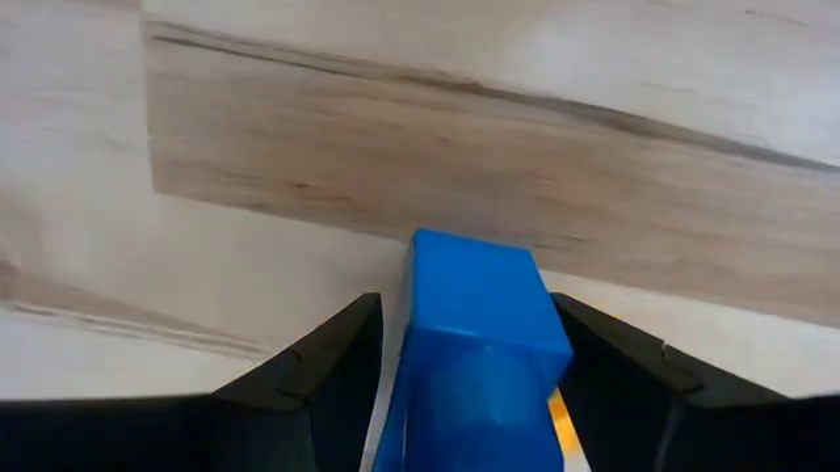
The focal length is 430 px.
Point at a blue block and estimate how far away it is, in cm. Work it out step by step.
Pixel: (486, 355)
Endpoints: (402, 350), (559, 378)
Span in the image = sqrt((559 - 402)^2 + (378 - 350)^2) = 159 px
Actual span ≈ 3.1 cm
Distance from the camera = focal length * actual span / span in the image = 430 * 3.1 / 159 = 8.4 cm
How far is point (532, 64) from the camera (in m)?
0.09
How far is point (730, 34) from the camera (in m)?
0.09
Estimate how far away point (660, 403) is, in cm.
6.1
